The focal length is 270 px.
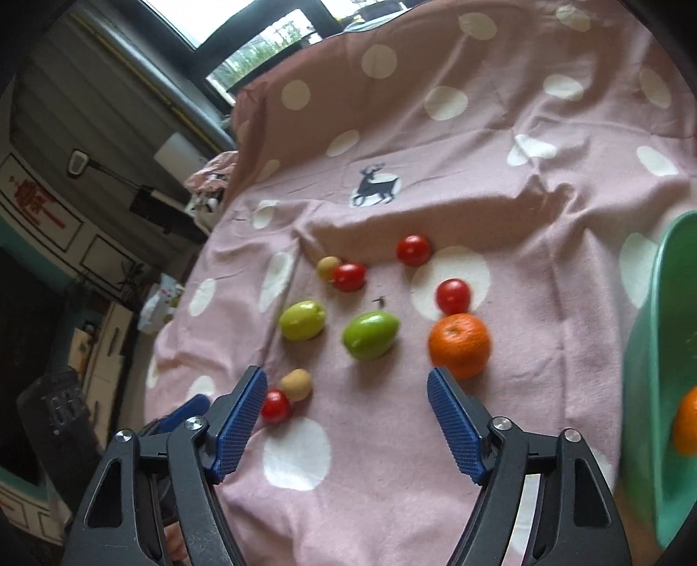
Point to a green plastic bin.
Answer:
(654, 348)

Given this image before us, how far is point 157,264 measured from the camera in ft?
6.16

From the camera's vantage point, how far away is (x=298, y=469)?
18.8 centimetres

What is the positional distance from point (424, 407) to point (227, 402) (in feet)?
0.44

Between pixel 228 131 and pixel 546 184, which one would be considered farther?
pixel 228 131

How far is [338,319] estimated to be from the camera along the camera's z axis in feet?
0.82

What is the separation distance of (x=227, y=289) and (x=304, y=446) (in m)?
0.26

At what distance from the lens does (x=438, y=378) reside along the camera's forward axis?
10.2 centimetres

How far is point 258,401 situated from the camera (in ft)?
0.34

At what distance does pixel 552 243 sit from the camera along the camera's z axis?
0.484 ft

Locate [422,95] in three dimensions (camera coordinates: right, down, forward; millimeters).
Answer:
(117, -318, 320)

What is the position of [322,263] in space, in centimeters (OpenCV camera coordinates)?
(-2.5, -3.5, 26.6)

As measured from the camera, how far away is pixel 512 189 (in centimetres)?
17.7

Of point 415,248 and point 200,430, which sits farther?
point 415,248

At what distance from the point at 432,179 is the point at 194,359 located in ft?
1.27

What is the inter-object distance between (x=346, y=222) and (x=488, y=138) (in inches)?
8.51

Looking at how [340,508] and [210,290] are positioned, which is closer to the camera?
[340,508]

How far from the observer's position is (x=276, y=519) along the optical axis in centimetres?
14.0
